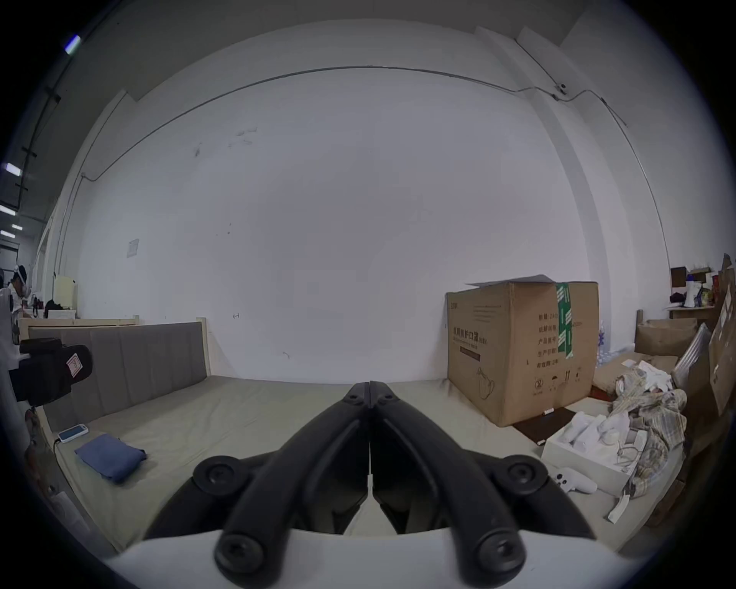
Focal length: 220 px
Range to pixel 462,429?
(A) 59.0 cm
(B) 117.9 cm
(A) 59.0 cm

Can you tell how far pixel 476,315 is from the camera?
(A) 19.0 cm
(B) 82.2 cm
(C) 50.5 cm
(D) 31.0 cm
(B) 82.2 cm

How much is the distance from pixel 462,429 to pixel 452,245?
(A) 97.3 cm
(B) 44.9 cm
(A) 97.3 cm

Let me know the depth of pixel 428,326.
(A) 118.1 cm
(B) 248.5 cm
(A) 118.1 cm

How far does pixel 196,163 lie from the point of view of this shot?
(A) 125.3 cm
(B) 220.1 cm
(A) 125.3 cm

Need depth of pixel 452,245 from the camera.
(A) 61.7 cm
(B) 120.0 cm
(B) 120.0 cm

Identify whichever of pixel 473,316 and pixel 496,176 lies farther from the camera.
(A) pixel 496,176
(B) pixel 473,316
(A) pixel 496,176

